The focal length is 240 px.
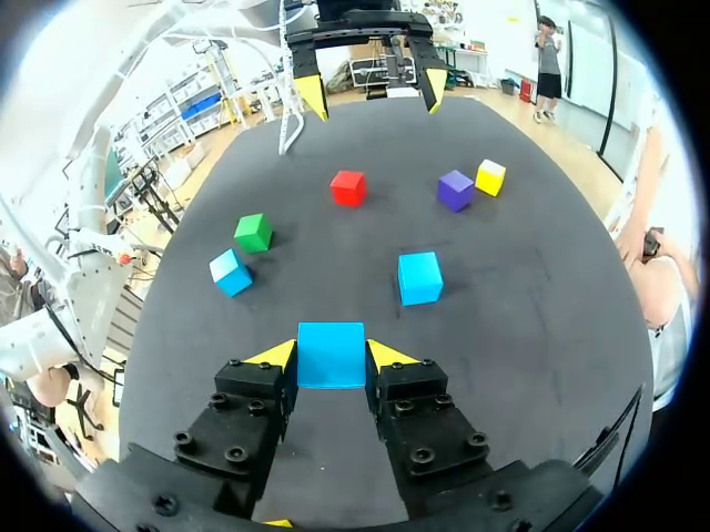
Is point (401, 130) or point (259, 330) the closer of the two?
point (259, 330)

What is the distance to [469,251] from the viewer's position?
0.201m

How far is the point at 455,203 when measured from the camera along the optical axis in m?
0.226

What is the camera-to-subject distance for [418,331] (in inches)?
6.66

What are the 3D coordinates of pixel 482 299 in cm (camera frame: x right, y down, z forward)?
(12.1, 3.6, 17.1)

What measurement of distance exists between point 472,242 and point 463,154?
0.584ft

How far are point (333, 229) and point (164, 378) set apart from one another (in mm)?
254

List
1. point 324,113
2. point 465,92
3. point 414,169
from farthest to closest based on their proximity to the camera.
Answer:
1. point 465,92
2. point 414,169
3. point 324,113

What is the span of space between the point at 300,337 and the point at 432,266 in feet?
0.374

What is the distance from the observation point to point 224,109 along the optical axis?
3.318 meters

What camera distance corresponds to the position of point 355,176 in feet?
0.829

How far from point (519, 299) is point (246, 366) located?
212mm

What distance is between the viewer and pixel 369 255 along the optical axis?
0.222 m

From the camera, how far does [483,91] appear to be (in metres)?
2.684

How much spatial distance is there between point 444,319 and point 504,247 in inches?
4.12

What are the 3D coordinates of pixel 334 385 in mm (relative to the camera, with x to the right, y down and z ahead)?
(-2, 55, 90)

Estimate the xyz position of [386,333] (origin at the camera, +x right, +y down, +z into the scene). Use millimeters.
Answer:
(37, 59, 174)

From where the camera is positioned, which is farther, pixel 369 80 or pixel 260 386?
pixel 369 80

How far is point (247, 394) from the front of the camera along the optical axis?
61mm

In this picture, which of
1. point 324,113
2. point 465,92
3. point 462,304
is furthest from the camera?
point 465,92

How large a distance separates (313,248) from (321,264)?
2.2cm

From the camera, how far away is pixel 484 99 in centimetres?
241.8

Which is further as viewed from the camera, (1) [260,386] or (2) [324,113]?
(2) [324,113]
